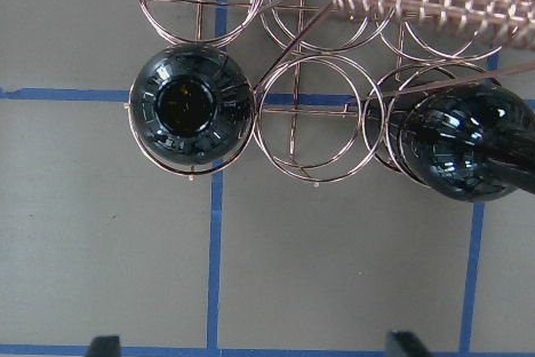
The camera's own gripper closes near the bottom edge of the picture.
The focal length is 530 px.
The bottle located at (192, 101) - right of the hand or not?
no
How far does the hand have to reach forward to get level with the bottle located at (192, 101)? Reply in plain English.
Looks like 5.8 cm.
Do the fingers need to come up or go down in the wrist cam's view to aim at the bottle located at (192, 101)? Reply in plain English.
Nudge it up.
